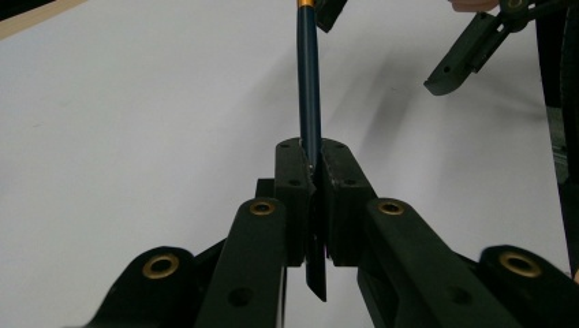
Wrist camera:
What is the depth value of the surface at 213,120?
about 227 millimetres
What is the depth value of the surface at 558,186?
about 203 millimetres
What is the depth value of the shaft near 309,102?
about 99 millimetres
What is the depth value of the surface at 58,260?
about 153 millimetres
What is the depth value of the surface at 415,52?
about 304 millimetres
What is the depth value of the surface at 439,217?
about 176 millimetres
